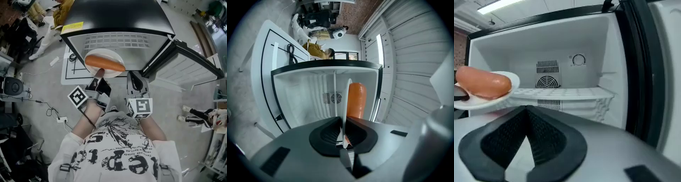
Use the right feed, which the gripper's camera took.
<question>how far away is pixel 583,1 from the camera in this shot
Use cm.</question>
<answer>216.7</answer>
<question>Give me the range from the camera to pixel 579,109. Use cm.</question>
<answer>41.4</answer>
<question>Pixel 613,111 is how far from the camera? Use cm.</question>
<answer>25.5</answer>
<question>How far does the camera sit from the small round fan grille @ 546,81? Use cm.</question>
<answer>39.8</answer>
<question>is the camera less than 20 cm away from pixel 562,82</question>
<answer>No</answer>
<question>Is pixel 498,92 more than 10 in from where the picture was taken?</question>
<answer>No</answer>
